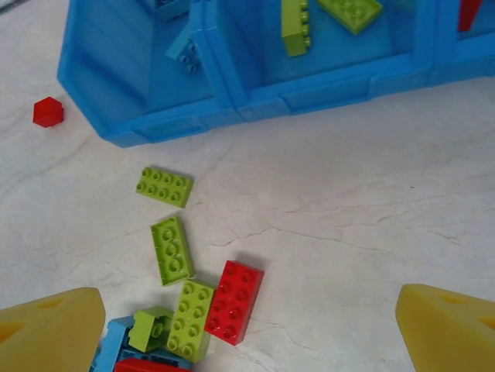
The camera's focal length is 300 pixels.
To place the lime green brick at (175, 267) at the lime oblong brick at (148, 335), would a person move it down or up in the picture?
Down
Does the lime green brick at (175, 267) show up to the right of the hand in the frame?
No
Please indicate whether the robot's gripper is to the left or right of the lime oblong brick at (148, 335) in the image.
Right
